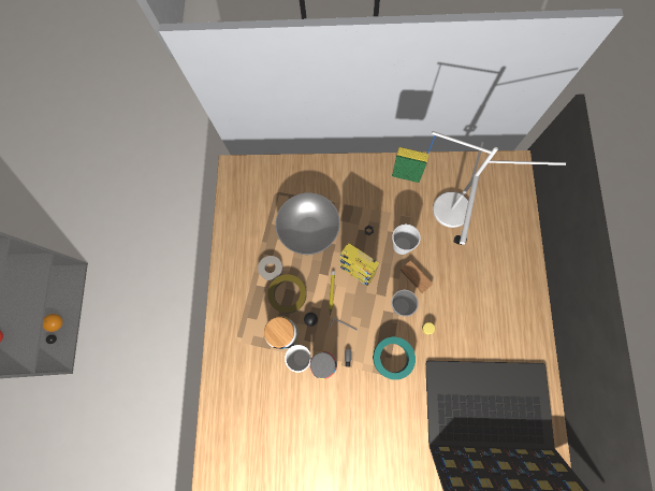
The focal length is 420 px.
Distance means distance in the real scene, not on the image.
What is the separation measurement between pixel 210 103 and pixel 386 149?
2.004 ft

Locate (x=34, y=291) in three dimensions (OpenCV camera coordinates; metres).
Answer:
(-1.215, 0.191, 1.730)

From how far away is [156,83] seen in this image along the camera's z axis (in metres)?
2.255

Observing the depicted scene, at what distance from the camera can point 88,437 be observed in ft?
5.955

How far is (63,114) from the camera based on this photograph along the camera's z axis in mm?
2232

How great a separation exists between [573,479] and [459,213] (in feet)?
2.324

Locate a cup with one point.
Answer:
(405, 239)

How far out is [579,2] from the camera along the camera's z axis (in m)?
2.262

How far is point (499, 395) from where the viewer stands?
3.657ft

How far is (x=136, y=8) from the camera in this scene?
2.389 metres

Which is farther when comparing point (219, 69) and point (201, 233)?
point (201, 233)

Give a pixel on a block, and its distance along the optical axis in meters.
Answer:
(416,276), 1.196 meters

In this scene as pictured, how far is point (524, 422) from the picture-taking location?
109.5cm

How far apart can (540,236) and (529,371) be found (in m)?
0.383

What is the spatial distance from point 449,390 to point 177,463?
4.187 ft

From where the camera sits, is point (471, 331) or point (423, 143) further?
point (423, 143)

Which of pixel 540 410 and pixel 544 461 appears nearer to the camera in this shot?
pixel 544 461

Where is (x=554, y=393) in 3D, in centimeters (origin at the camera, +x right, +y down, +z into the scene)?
(60.2, 39.3, 112.1)

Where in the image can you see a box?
(358, 264)

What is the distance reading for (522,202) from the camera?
1258 millimetres
